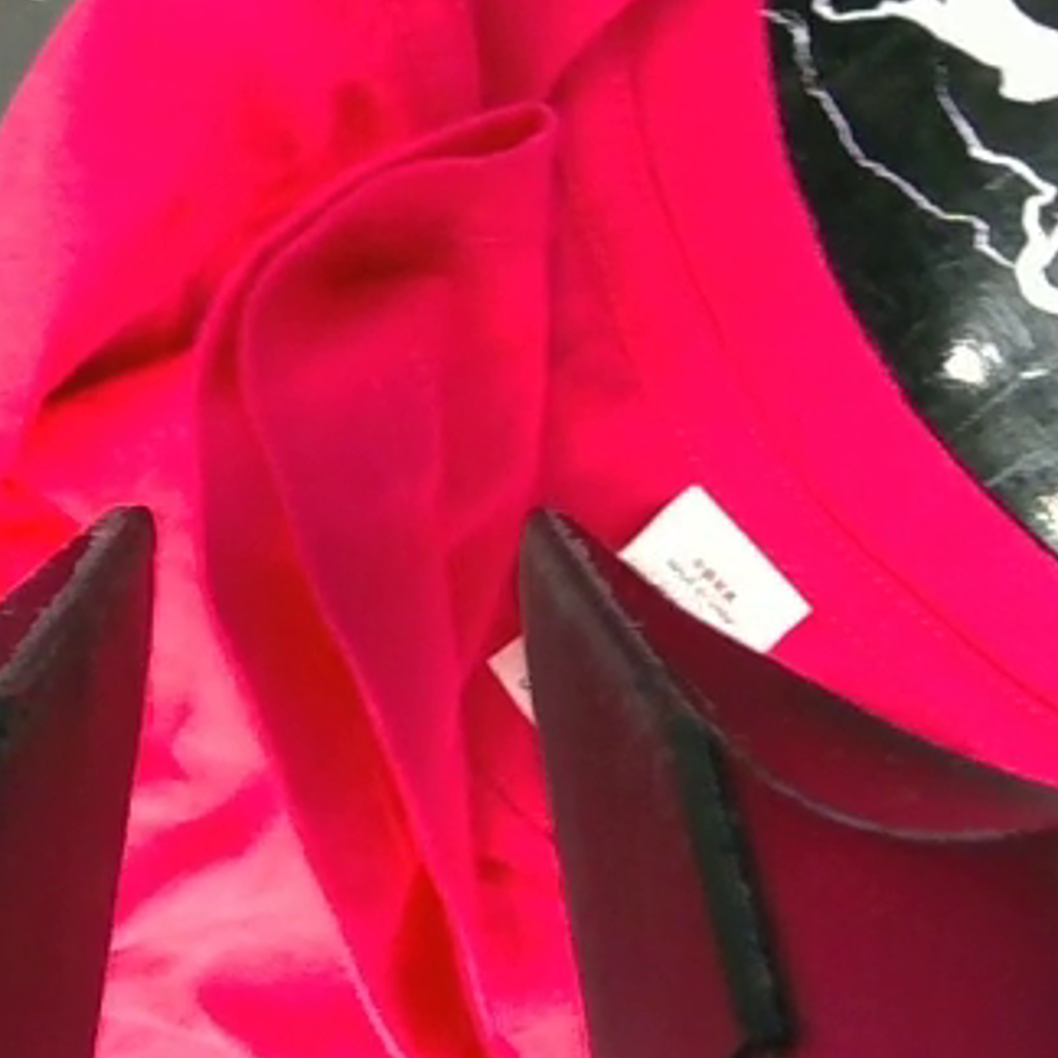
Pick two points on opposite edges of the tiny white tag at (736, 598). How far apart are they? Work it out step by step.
Real size ≈ 2.4 cm
Edges: (657, 519), (780, 641)
Size in the image = sqrt((780 - 657)^2 + (641 - 519)^2) = 173 px
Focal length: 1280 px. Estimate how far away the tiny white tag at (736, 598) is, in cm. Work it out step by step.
Distance from the camera = focal length * real size / size in the image = 1280 * 2.4 / 173 = 17.8 cm
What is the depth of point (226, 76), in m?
0.16
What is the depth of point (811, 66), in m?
0.16
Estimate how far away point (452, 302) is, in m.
0.16
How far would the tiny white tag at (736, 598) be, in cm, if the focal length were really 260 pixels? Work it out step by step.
Distance from the camera = focal length * real size / size in the image = 260 * 2.4 / 173 = 3.6 cm
